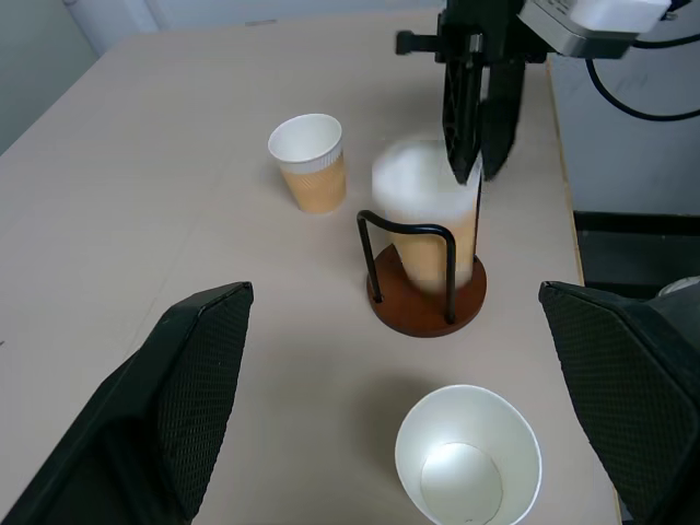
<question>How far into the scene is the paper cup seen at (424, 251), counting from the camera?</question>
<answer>31.9 cm</answer>
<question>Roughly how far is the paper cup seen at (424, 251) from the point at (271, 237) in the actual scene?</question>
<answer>19.2 cm</answer>
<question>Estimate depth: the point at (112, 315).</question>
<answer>42.9 cm</answer>
